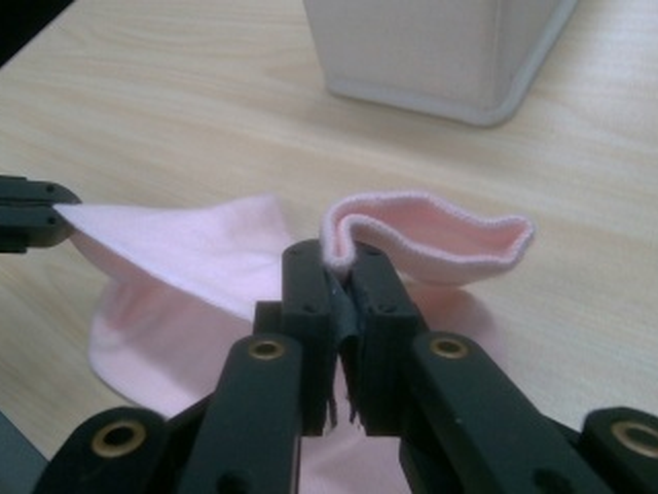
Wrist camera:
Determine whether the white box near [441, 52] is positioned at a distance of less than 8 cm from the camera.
no
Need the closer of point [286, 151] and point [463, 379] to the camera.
Point [463, 379] sits closer.
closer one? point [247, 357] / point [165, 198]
Point [247, 357] is closer.
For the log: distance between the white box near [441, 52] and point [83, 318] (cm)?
Estimated: 21.5 cm.
